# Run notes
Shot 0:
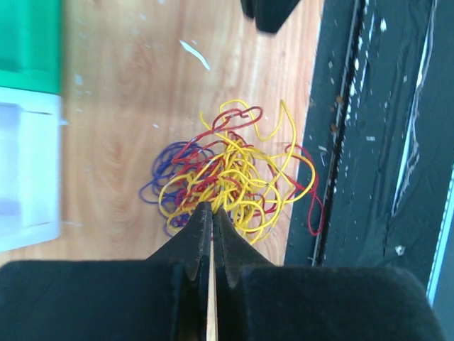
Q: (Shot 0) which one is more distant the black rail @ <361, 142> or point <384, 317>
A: The black rail @ <361, 142>
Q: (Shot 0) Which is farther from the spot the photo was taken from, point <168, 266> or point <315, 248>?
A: Point <315, 248>
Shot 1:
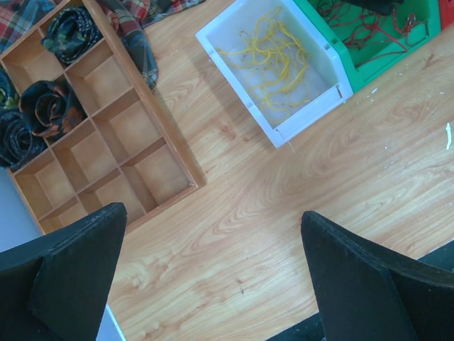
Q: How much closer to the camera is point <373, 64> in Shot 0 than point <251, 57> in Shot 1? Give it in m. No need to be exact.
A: 0.16 m
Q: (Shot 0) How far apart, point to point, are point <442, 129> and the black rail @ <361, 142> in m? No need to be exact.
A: 0.08 m
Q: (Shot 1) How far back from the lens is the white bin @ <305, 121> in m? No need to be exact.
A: 0.41 m
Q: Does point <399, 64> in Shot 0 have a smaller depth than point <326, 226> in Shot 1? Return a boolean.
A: False
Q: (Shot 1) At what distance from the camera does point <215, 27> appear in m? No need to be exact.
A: 0.40 m
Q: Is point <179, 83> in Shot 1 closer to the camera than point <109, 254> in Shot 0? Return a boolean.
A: False
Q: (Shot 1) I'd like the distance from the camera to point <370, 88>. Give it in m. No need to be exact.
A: 0.42 m
